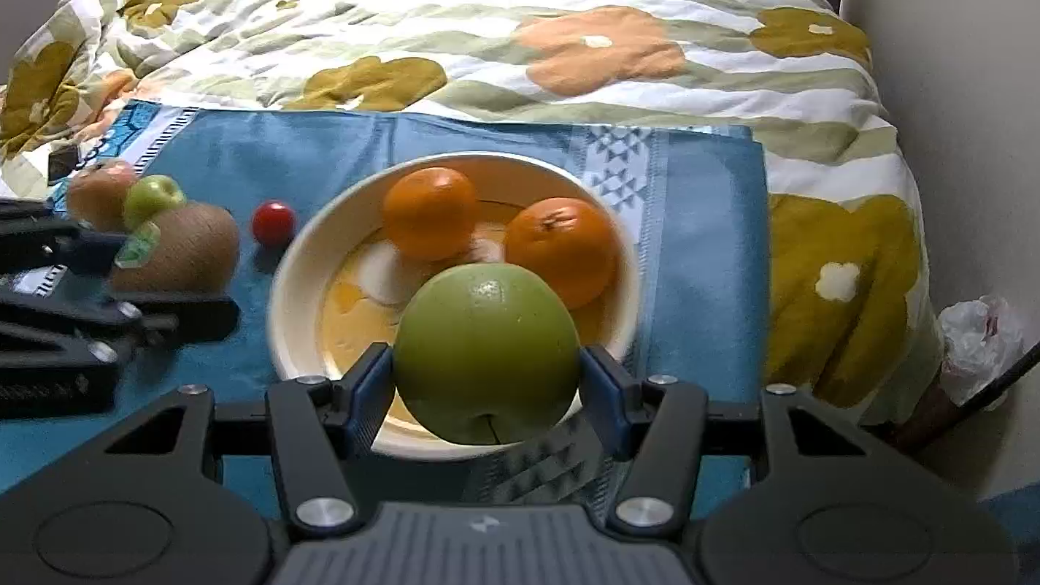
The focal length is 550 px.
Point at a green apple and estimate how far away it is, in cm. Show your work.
Pixel: (484, 345)
Endpoints: (393, 356), (578, 351)
Apparent size = sqrt((578 - 393)**2 + (356 - 351)**2) = 185 px
Actual size ~ 4.5 cm
Distance = focal length * actual size / apparent size = 550 * 4.5 / 185 = 13.4 cm
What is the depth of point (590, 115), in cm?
74.5
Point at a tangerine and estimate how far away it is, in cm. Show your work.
Pixel: (562, 239)
Endpoints: (522, 211), (611, 279)
Apparent size = sqrt((611 - 522)**2 + (279 - 211)**2) = 112 px
Actual size ~ 5.9 cm
Distance = focal length * actual size / apparent size = 550 * 5.9 / 112 = 29.0 cm
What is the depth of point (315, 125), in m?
0.462
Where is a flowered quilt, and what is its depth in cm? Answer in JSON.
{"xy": [468, 28], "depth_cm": 92.8}
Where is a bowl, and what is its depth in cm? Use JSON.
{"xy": [347, 223], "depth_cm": 34.0}
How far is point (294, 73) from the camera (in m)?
0.935
